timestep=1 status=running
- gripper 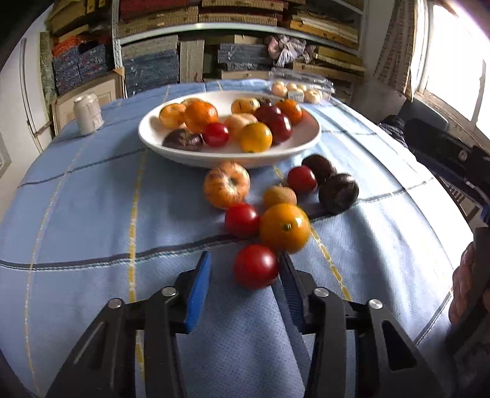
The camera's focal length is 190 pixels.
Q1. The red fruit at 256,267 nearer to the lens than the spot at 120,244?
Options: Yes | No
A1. Yes

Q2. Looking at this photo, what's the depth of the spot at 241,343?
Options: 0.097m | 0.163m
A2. 0.097m

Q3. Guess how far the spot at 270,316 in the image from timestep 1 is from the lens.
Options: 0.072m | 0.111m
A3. 0.111m

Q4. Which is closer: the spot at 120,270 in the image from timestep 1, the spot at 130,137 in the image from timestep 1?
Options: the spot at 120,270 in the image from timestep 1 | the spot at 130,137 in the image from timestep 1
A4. the spot at 120,270 in the image from timestep 1

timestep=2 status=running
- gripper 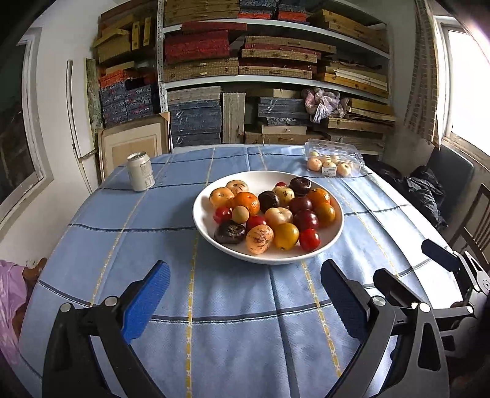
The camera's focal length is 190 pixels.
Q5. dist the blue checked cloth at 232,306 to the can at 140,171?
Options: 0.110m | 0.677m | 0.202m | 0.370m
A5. 0.370m

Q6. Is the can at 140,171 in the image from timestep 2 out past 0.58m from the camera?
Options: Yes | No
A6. No

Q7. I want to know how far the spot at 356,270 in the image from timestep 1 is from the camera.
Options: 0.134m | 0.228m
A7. 0.134m

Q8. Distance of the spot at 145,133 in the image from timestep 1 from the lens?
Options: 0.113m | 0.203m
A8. 0.203m

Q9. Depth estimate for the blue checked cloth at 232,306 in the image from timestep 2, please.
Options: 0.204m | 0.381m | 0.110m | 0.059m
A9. 0.204m

